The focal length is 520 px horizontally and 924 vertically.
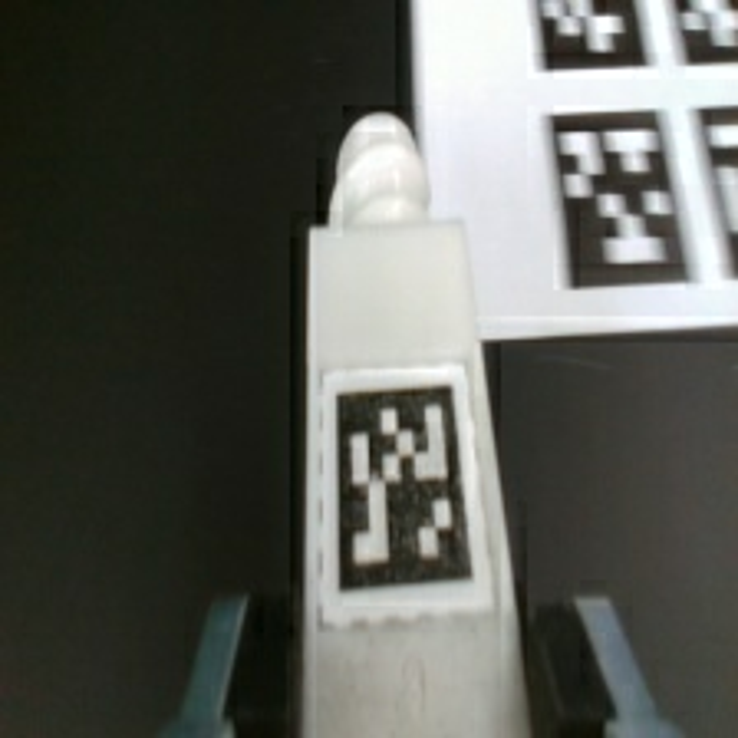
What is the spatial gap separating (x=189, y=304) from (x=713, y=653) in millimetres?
183

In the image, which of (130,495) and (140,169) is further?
(140,169)

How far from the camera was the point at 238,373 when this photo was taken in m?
0.182

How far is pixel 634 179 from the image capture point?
0.673 ft

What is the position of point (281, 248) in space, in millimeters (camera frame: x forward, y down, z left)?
(196, -24, 35)

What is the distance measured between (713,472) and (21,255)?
24.8cm

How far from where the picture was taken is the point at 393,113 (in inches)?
8.46

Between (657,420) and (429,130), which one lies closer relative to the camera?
(657,420)

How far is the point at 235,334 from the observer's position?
0.186 metres

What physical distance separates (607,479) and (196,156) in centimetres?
16.7

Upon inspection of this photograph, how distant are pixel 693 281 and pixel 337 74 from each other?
0.146 metres

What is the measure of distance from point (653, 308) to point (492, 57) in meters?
0.088

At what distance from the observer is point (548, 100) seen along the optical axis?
21.7 centimetres

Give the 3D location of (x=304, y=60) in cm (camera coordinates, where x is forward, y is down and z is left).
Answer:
(22.3, -7.3, 3.0)

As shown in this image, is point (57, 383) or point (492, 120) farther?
point (492, 120)

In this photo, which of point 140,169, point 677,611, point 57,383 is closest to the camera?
point 677,611

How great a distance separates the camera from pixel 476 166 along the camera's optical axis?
20.7 centimetres

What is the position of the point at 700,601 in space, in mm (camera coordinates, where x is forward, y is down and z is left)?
(160, 41, -100)

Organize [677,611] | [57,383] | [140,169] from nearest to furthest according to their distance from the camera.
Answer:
[677,611], [57,383], [140,169]

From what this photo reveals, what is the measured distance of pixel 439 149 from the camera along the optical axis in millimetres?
210

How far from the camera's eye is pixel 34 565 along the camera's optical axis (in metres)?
0.164

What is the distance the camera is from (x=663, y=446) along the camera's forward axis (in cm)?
17.4

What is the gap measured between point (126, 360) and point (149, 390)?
12mm
